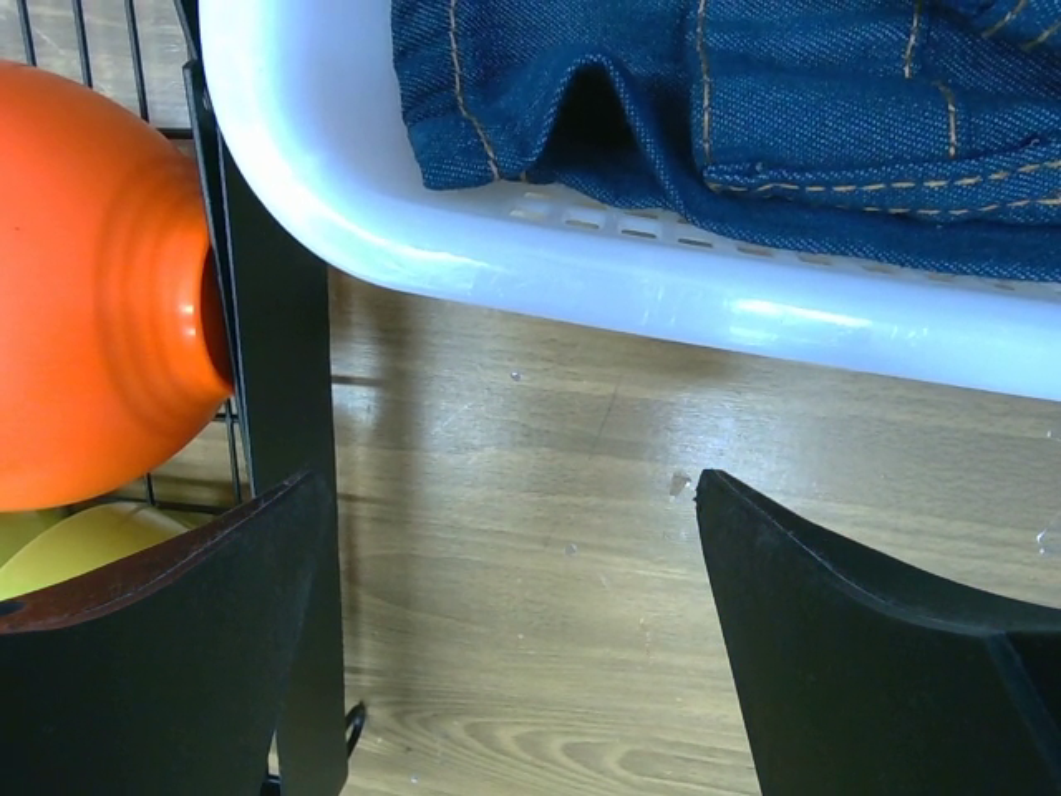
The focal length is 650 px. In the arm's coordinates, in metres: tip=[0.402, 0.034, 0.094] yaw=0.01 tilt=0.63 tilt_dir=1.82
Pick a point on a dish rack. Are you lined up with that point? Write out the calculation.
Dish rack: pixel (274, 282)
Going straight down, the gripper lands at: (555, 400)
Offset right in the image ~ -0.065 m
Offset up in the image ~ 0.045 m
Image right, in the arm's axes = (cos(yaw), sin(yaw)) = (cos(0.01), sin(0.01)) = (1.000, 0.010)
Image up, in the arm's axes = (-sin(yaw), cos(yaw)) = (-0.010, 1.000)
Move = offset right * image right + offset up * image up = -0.065 * (1.000, 0.010) + 0.045 * (-0.010, 1.000) = (-0.065, 0.044) m
New position = tip + move = (0.402, 0.034) + (-0.065, 0.044) = (0.337, 0.078) m
Length of the move = sqrt((-0.065)**2 + 0.044**2) = 0.078 m
Lined up (within 0.02 m)? 0.078 >= 0.02, so no
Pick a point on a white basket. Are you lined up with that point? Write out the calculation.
White basket: pixel (300, 75)
Going straight down, the gripper lands at: (555, 400)
Offset right in the image ~ -0.028 m
Offset up in the image ~ 0.083 m
Image right, in the arm's axes = (cos(yaw), sin(yaw)) = (cos(0.01), sin(0.01)) = (1.000, 0.010)
Image up, in the arm's axes = (-sin(yaw), cos(yaw)) = (-0.010, 1.000)
Move = offset right * image right + offset up * image up = -0.028 * (1.000, 0.010) + 0.083 * (-0.010, 1.000) = (-0.029, 0.083) m
New position = tip + move = (0.402, 0.034) + (-0.029, 0.083) = (0.373, 0.117) m
Length of the move = sqrt((-0.029)**2 + 0.083**2) = 0.088 m
Lined up (within 0.02 m)? 0.088 >= 0.02, so no
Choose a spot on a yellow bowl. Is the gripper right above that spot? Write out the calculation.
Yellow bowl: pixel (101, 534)
Going straight down, the gripper lands at: (555, 400)
Offset right in the image ~ -0.130 m
Offset up in the image ~ -0.031 m
Image right, in the arm's axes = (cos(yaw), sin(yaw)) = (cos(0.01), sin(0.01)) = (1.000, 0.010)
Image up, in the arm's axes = (-sin(yaw), cos(yaw)) = (-0.010, 1.000)
Move = offset right * image right + offset up * image up = -0.130 * (1.000, 0.010) + (-0.031) * (-0.010, 1.000) = (-0.130, -0.032) m
New position = tip + move = (0.402, 0.034) + (-0.130, -0.032) = (0.272, 0.002) m
Length of the move = sqrt((-0.130)**2 + (-0.032)**2) = 0.134 m
Lined up (within 0.02 m)? 0.134 >= 0.02, so no
